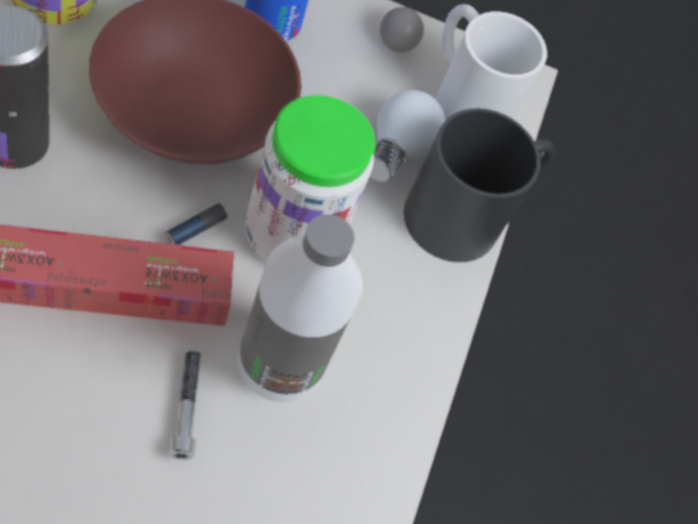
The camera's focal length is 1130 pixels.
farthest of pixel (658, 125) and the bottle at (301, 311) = pixel (658, 125)
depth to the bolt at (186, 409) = 31 inches
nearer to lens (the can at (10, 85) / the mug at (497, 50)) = the can
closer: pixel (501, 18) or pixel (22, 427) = pixel (22, 427)
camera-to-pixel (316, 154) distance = 31 inches
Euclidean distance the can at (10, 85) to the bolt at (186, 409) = 10 inches
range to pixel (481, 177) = 37 inches
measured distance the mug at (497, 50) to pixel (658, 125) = 39 inches
